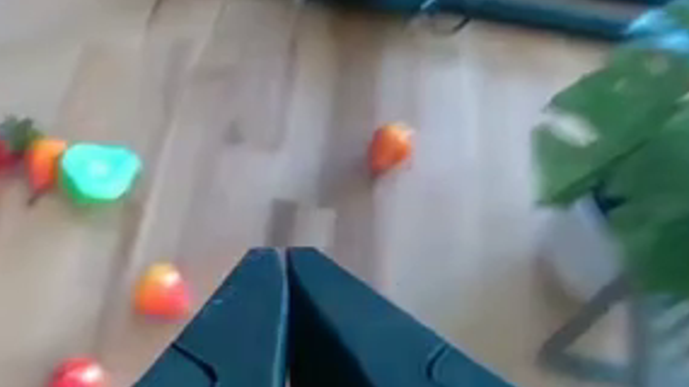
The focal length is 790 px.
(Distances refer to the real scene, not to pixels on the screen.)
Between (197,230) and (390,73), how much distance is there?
0.22m

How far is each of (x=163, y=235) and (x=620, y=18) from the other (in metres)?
0.46

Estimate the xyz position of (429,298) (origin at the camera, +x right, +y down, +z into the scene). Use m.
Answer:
(0.055, 0.071, 0.554)

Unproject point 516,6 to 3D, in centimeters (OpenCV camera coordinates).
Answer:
(14.8, -16.6, 71.0)

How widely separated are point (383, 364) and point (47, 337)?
1.504ft

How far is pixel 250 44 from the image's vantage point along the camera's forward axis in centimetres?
64.4

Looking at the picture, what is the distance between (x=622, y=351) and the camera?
0.56m

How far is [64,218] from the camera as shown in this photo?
0.53 metres

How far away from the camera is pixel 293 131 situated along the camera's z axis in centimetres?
60.6

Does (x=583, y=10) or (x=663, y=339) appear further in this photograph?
(x=583, y=10)

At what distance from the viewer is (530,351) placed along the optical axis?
1.797 feet

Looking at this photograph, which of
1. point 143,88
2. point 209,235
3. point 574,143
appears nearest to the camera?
point 574,143

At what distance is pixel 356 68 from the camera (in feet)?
2.13

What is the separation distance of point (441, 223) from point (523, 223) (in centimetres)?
6.2

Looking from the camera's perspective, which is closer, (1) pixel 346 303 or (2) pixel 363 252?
(1) pixel 346 303

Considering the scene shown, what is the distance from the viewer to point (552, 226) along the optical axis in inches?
22.76

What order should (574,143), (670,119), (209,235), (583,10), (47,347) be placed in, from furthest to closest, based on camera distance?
(583,10) → (209,235) → (47,347) → (574,143) → (670,119)

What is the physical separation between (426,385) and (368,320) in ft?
0.05

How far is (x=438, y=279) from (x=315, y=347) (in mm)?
484

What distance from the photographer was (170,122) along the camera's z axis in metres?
0.59

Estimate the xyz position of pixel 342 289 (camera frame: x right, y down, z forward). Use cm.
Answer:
(-0.1, 1.1, 9.1)

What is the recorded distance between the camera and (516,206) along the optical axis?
609 millimetres

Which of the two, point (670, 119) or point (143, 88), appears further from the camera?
point (143, 88)
